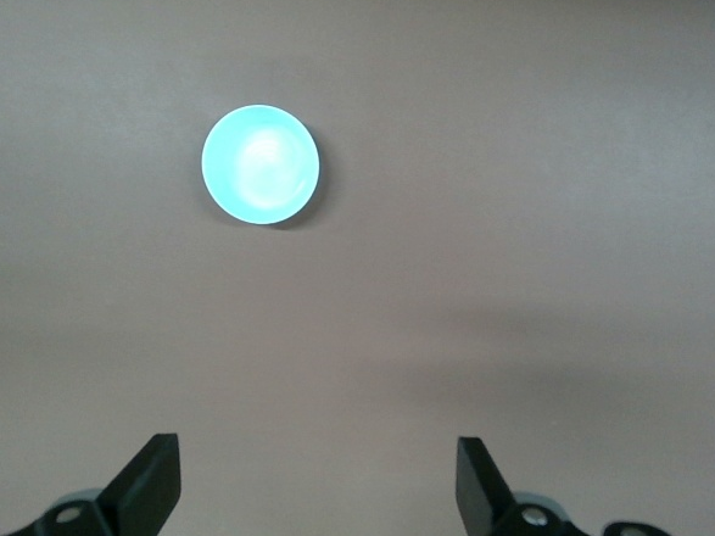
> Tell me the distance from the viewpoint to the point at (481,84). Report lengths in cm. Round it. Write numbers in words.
fifty-two centimetres
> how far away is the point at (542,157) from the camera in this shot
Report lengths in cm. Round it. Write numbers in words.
fifty-three centimetres
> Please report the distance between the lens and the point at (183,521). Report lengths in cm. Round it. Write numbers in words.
sixty centimetres
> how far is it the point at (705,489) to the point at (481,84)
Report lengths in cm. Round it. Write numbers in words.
fifty-eight centimetres
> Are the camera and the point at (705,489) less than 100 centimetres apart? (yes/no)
yes
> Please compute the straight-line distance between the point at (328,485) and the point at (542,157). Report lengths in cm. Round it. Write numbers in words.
forty-seven centimetres
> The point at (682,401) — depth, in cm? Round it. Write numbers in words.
fifty-seven centimetres
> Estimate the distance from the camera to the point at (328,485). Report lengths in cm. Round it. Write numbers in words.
fifty-nine centimetres
